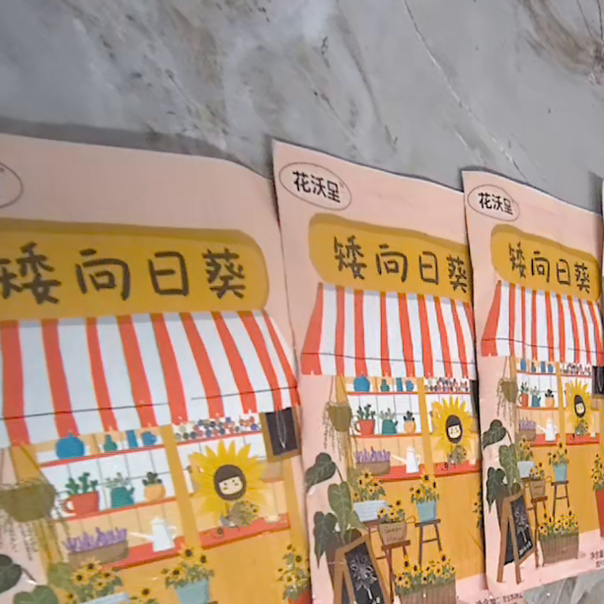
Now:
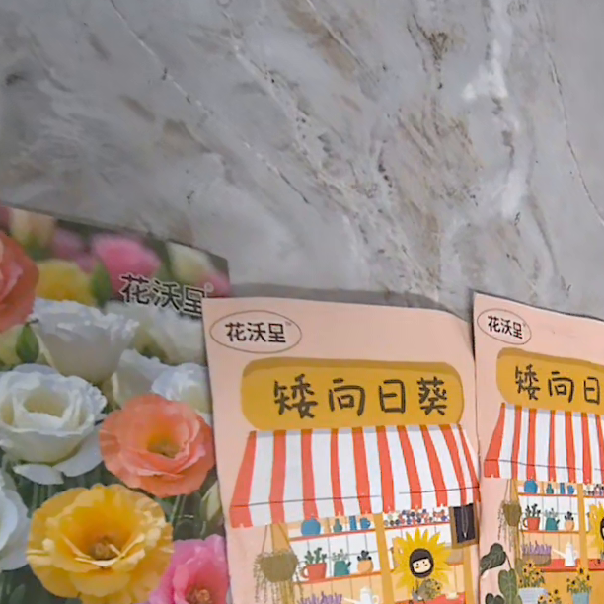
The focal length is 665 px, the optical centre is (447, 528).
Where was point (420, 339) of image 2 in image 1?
[204, 199]
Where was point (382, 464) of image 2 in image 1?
[164, 362]
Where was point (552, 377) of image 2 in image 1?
[380, 251]
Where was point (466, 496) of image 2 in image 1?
[281, 399]
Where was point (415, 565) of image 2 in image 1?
[223, 485]
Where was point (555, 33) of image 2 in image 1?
out of view
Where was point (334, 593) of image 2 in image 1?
[114, 528]
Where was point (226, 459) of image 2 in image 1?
out of view
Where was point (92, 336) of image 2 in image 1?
out of view
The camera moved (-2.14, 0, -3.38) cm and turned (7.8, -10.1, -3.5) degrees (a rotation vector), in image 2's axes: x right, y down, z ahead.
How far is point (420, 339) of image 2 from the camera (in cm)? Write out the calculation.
Match in image 1: (204, 199)
Lens distortion: small, but non-square pixels can throw off triangulation
Depth ≈ 25.9 cm
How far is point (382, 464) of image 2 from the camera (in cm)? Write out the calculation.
Match in image 1: (164, 362)
Lens distortion: small, but non-square pixels can throw off triangulation
Depth ≈ 25.1 cm
